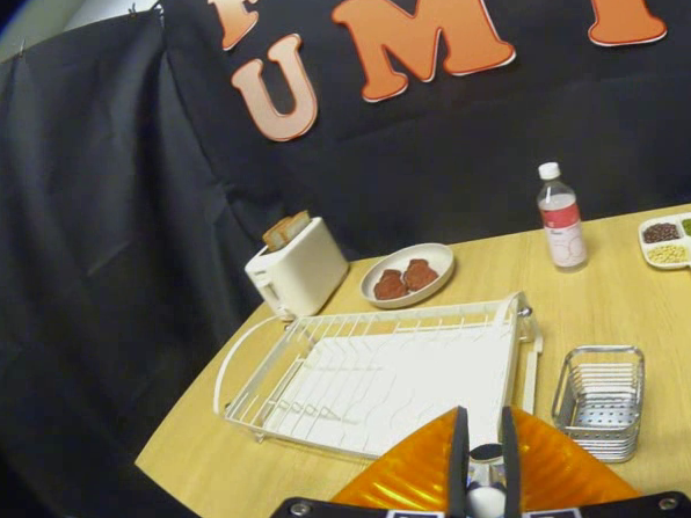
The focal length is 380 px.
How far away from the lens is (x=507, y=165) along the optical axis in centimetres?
68.5

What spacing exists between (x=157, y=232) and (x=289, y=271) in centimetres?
62.2

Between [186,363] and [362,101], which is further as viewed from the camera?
[186,363]

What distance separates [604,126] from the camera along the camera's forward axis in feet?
1.755

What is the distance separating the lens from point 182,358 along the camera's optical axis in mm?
1082

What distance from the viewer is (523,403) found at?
13.22 inches

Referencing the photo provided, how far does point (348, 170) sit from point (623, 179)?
62.0 centimetres

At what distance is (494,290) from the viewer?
55.8 centimetres

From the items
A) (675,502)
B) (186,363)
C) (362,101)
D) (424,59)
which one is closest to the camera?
(675,502)

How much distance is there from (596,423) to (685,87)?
664 mm

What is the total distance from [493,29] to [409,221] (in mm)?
530

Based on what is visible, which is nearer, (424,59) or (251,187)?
(424,59)

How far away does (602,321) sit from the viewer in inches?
14.99

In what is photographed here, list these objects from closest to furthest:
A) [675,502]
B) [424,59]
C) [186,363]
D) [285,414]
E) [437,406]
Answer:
[675,502]
[437,406]
[285,414]
[424,59]
[186,363]

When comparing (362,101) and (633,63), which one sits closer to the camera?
(633,63)

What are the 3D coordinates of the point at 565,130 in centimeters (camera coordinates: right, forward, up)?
(39.0, 58.2, 28.4)

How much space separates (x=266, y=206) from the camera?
1.146 meters

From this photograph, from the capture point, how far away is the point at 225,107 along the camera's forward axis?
1.012 m

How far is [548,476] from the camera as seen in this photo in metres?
0.078

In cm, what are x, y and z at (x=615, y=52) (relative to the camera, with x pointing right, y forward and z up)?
(42.9, 44.7, 43.3)

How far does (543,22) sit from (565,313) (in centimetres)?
58.7

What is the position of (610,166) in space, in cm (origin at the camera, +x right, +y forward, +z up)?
(48.4, 56.8, 20.9)

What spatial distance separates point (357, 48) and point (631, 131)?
59.9cm
